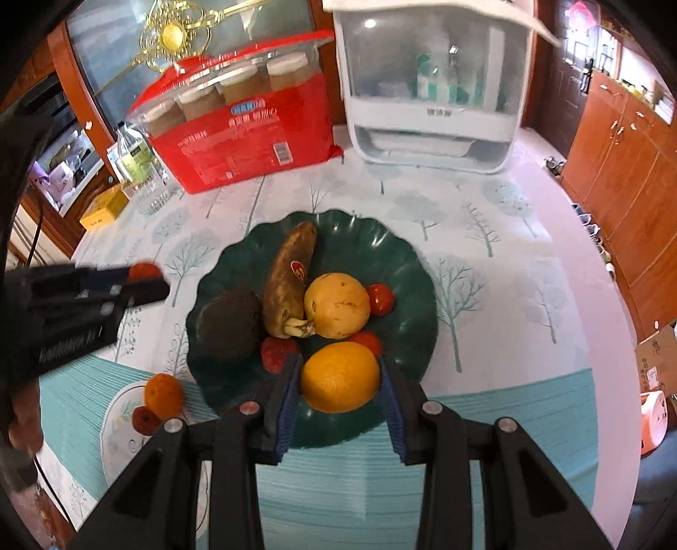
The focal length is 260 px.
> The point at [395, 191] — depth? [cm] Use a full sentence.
From the lens, the point at [395, 191] is about 32.8 cm away.
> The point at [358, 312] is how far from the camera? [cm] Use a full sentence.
In this image, the depth of the point at [358, 312] is roughly 19.1 cm.
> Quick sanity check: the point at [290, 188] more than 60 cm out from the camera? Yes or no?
no
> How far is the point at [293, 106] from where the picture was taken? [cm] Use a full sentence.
The estimated depth of the point at [293, 106] from the camera is 28.1 cm.
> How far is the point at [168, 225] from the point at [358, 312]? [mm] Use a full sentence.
The segment joining the point at [168, 225] and the point at [358, 312] has a length of 384 mm.
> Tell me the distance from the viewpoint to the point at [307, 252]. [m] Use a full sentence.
The distance from the camera to the point at [307, 252] is 0.256 m.
